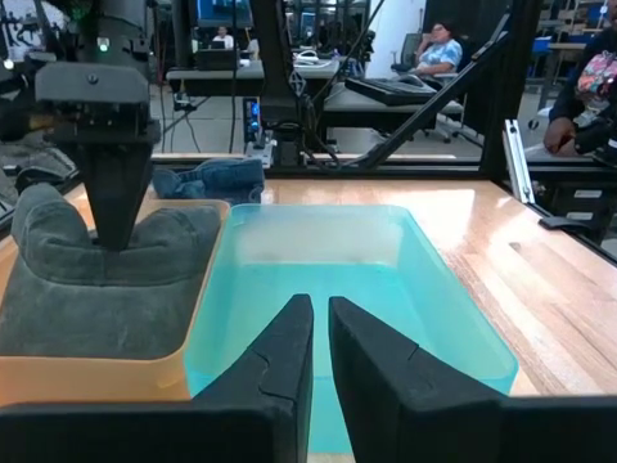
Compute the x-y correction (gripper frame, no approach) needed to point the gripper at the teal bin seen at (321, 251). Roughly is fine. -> Move 4 cm right and 12 cm down.
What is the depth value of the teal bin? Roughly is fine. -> Its depth is about 47 cm.
